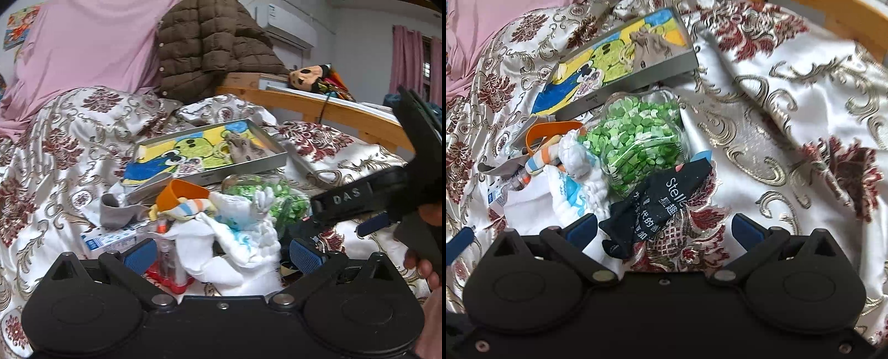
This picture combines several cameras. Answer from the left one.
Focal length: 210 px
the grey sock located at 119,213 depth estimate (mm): 264
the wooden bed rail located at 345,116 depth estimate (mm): 496
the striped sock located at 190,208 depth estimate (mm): 274
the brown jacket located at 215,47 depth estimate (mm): 775
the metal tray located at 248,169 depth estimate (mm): 438
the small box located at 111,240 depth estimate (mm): 253
